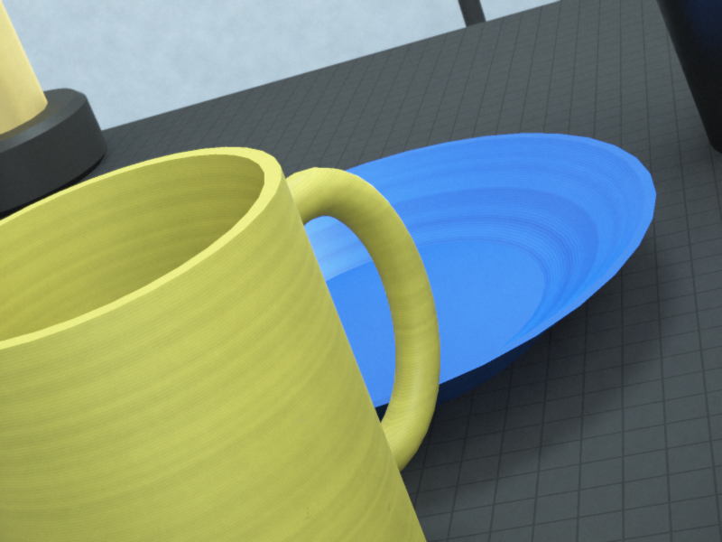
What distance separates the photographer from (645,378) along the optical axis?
1.059ft

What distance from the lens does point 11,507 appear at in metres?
0.212

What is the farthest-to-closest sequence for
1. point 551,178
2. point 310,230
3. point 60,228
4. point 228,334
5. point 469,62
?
1. point 469,62
2. point 310,230
3. point 551,178
4. point 60,228
5. point 228,334

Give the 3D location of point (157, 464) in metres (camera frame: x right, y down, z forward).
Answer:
(-0.031, 0.030, 0.204)

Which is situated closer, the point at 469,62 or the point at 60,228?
the point at 60,228

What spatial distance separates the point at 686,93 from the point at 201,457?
325mm

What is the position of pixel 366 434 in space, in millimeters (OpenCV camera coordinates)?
(1, 29, 234)

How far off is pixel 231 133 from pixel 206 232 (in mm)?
382

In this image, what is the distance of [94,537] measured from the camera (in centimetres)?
20.9

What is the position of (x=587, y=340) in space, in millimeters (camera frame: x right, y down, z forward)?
(60, 18, 349)

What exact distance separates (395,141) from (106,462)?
0.355 m

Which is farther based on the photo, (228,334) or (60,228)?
(60,228)

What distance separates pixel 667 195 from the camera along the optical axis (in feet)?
1.348

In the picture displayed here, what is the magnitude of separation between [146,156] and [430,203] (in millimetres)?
250

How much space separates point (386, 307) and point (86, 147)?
29.9 centimetres

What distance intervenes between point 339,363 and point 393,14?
11.448 ft

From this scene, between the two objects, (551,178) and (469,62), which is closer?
(551,178)

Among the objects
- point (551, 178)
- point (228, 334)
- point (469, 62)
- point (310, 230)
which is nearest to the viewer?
point (228, 334)

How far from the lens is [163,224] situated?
0.262 m

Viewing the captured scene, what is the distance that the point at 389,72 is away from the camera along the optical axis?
2.093 ft

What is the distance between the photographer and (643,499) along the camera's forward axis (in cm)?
28.1

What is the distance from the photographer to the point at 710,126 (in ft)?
1.382

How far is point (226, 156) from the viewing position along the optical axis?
245 mm
